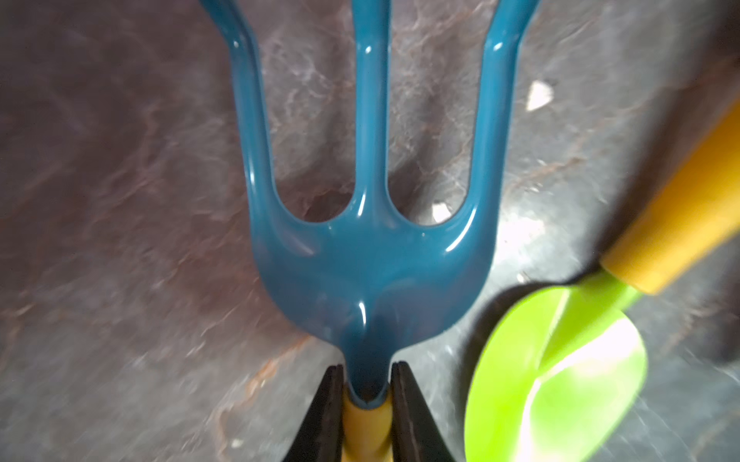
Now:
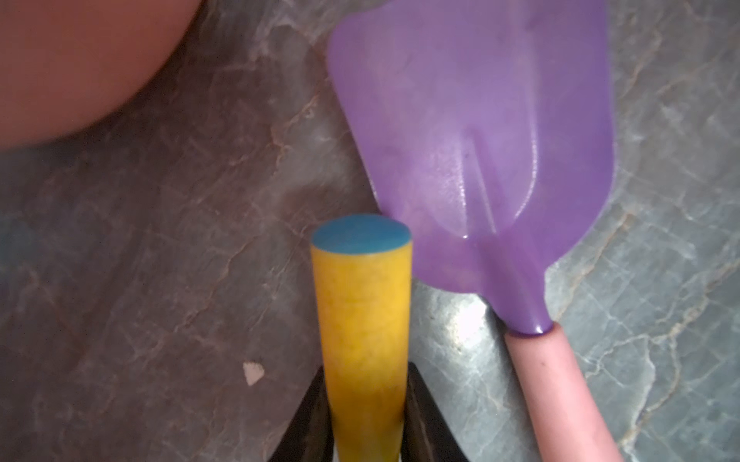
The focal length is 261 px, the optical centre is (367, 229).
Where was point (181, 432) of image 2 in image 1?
[432, 141]
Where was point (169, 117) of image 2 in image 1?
out of view
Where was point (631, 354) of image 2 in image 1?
out of view
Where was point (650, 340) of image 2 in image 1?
out of view
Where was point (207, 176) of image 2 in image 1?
out of view
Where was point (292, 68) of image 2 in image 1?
out of view
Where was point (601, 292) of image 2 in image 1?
out of view
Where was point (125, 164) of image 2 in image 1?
out of view
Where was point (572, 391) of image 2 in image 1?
out of view
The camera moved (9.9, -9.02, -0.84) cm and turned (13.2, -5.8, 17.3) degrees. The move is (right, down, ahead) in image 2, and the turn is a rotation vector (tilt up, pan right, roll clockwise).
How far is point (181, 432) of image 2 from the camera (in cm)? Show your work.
Same point in image 1: (432, 141)
Lens distortion: small, but non-square pixels can throw off triangulation
Depth by eye ~ 10.2 cm
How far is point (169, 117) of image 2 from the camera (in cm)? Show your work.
Same point in image 1: out of view, so can't triangulate
Depth by eye ~ 9.5 cm
